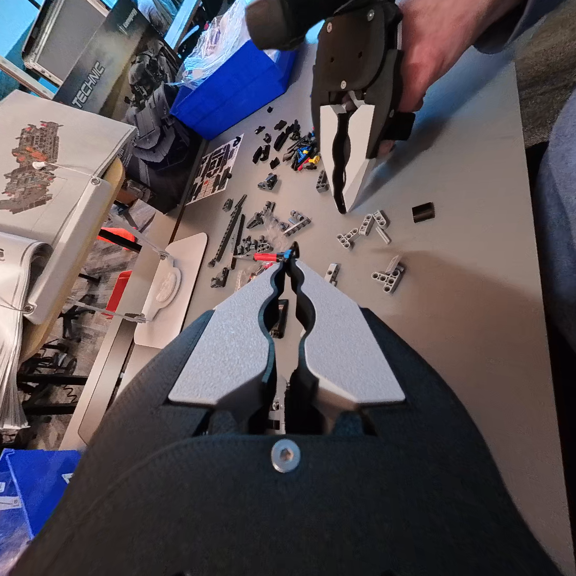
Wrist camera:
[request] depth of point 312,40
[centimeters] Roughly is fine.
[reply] 49 cm
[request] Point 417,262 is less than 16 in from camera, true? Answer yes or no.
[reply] yes
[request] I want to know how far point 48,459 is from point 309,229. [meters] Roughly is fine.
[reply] 0.57 m
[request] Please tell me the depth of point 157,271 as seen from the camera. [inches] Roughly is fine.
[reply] 21 in
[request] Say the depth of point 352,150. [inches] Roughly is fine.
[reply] 9 in
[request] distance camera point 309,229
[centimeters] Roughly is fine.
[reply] 31 cm
